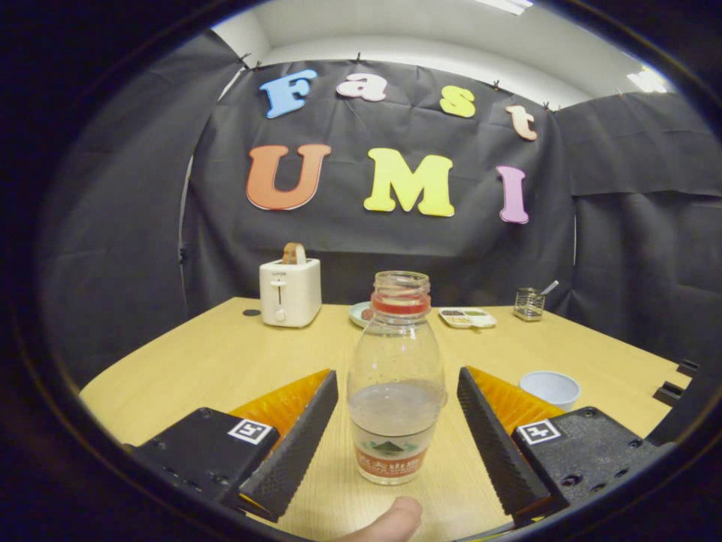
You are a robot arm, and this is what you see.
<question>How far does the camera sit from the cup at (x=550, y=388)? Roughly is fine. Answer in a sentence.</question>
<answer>Along the camera's viewing axis, the cup at (x=550, y=388) is 19 centimetres out.</answer>
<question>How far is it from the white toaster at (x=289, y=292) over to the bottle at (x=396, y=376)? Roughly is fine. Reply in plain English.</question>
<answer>Straight-line distance, the white toaster at (x=289, y=292) to the bottle at (x=396, y=376): 45 centimetres.</answer>
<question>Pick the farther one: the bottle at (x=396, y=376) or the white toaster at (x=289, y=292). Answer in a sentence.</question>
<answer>Of the bottle at (x=396, y=376) and the white toaster at (x=289, y=292), the one farther from the camera is the white toaster.</answer>
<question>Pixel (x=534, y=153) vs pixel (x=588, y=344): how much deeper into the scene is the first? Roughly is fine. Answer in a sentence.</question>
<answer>Behind pixel (x=588, y=344), at a greater camera distance, sits pixel (x=534, y=153), by 43 centimetres.</answer>
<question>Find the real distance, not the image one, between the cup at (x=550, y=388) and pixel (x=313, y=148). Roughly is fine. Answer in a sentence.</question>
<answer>Pixel (x=313, y=148) lies at a distance from the cup at (x=550, y=388) of about 98 centimetres.</answer>
